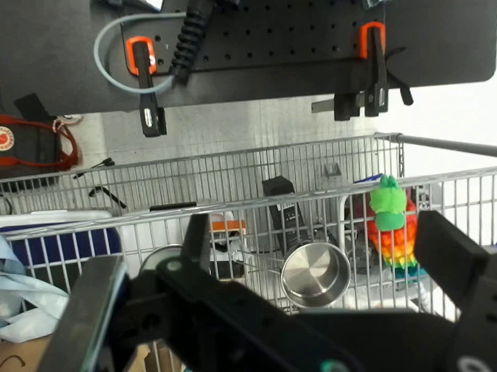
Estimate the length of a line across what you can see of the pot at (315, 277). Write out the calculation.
Real size ≈ 9.9 cm
Edge pixels: (280, 275), (349, 275)
Size in the image = 349 − 280 = 69 px
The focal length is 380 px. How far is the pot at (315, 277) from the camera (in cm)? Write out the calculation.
Depth = focal length × real size / size in the image = 380 × 9.9 / 69 = 54.5 cm
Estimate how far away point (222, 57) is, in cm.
45.1
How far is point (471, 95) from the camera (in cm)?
129.9
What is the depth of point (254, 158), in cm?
120.2
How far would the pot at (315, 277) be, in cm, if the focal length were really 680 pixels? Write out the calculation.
Depth = focal length × real size / size in the image = 680 × 9.9 / 69 = 97.6 cm
